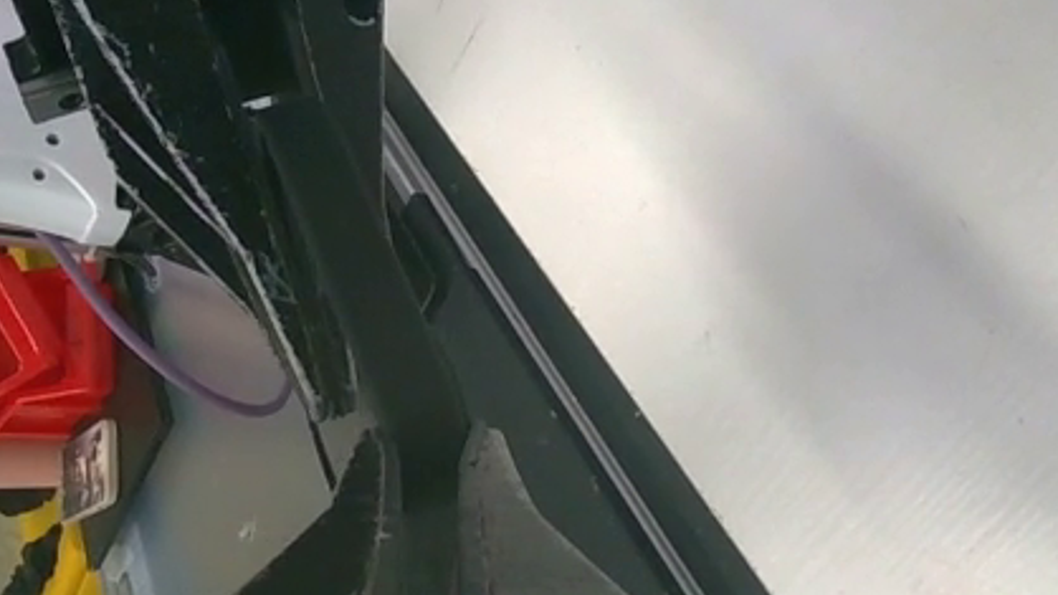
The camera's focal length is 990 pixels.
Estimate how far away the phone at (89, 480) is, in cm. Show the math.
Real size: about 7.9 cm
Endpoints: (89, 426), (89, 515)
Size in the image = 515 - 426 = 89 px
Distance = focal length * real size / size in the image = 990 * 7.9 / 89 = 87.9 cm
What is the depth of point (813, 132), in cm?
34.0
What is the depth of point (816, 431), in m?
0.331
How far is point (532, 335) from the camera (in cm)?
45.5
